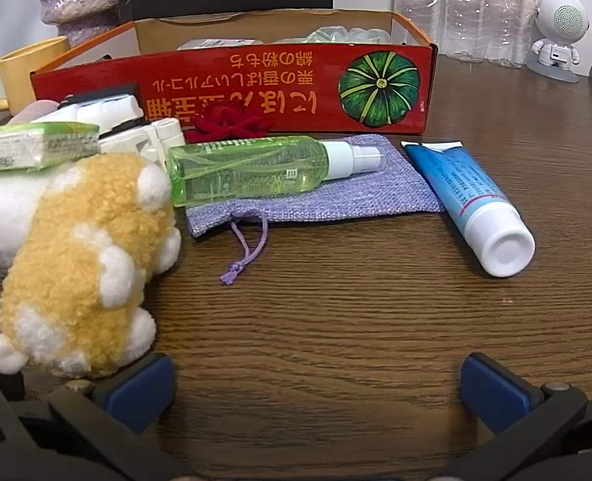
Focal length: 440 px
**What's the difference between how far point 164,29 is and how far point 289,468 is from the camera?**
0.36 m

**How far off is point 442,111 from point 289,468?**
0.34 m

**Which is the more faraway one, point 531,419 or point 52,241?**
Point 52,241

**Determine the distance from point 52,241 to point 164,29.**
0.44 m

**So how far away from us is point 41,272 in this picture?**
0.13 m

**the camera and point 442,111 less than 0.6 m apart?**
Yes

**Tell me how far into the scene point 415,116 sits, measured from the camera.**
0.31 m

